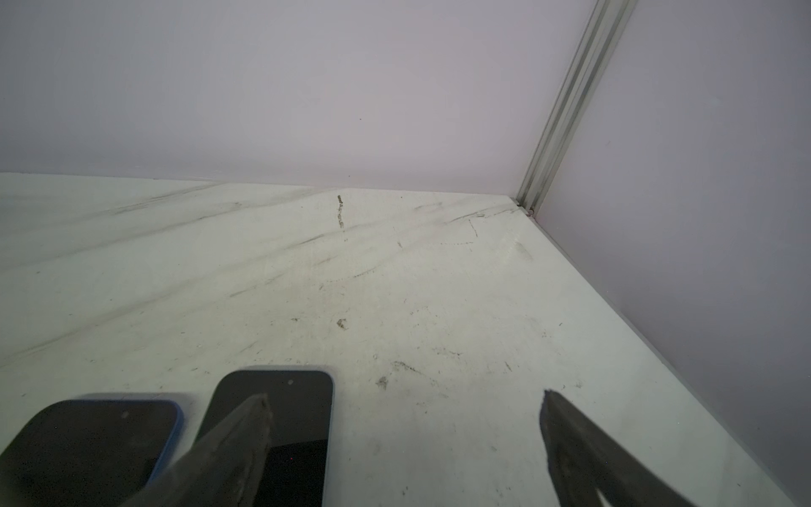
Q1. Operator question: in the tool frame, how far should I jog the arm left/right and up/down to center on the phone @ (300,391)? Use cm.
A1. Move 6cm left and 7cm down.

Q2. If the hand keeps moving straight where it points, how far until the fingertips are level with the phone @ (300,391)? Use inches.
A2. 2in from the fingertips.

